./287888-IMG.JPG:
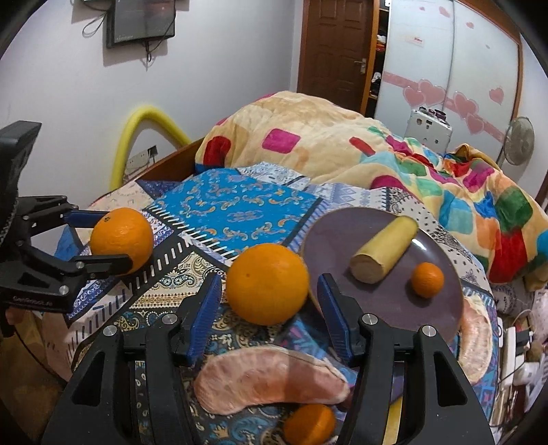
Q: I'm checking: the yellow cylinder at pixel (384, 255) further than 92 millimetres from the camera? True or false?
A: true
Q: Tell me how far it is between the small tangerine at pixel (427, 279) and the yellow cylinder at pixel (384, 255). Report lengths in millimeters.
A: 55
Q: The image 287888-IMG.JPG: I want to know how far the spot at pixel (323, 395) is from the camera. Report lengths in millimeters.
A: 100
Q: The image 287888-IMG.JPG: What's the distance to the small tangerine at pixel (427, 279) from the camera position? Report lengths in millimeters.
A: 154
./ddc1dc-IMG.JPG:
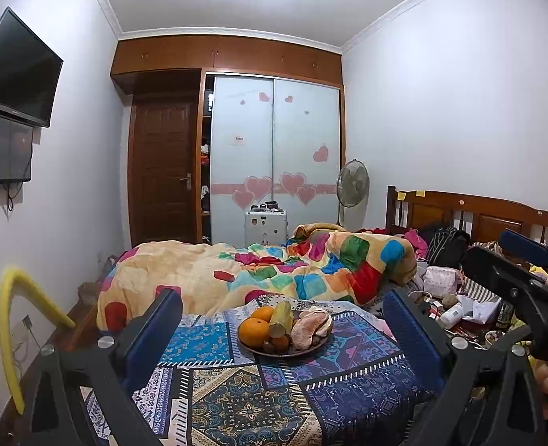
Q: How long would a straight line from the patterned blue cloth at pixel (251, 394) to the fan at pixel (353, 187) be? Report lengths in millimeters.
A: 1973
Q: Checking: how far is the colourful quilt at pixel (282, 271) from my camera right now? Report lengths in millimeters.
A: 995
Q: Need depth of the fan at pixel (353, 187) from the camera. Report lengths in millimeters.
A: 2057
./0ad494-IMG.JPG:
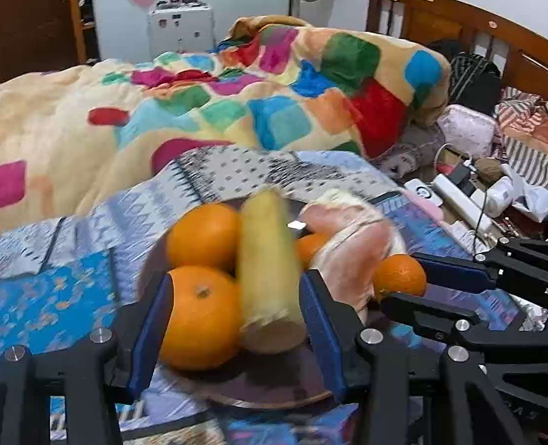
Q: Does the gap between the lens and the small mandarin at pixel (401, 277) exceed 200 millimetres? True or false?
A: false
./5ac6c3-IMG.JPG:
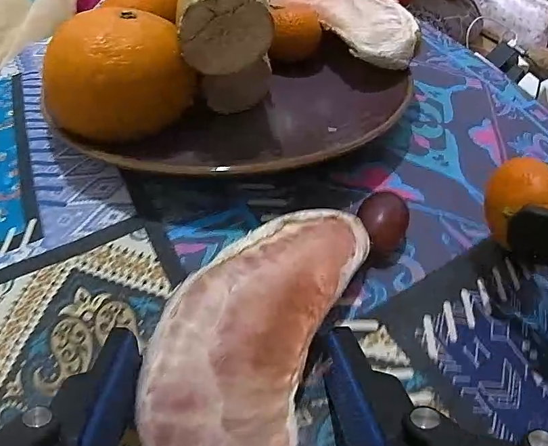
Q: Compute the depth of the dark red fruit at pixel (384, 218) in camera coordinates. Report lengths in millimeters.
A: 144
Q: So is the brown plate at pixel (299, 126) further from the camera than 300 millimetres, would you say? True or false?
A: false
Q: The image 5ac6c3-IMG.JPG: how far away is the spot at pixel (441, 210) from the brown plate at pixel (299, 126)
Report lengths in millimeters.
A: 74
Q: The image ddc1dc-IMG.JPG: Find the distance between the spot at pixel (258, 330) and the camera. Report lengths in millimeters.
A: 430
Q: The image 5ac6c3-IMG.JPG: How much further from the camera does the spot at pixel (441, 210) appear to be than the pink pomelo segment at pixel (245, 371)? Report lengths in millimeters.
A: 68
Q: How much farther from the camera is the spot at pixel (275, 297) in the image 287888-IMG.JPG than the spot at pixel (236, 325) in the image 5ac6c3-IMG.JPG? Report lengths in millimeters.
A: 22
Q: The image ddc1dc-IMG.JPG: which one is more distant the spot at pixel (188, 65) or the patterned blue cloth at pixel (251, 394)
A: spot at pixel (188, 65)
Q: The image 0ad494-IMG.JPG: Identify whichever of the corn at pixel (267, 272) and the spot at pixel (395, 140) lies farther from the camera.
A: spot at pixel (395, 140)
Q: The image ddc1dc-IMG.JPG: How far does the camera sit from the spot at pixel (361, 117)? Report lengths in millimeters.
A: 2194
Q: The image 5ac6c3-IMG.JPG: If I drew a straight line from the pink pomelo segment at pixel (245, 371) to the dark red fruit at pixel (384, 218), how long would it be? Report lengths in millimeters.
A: 74
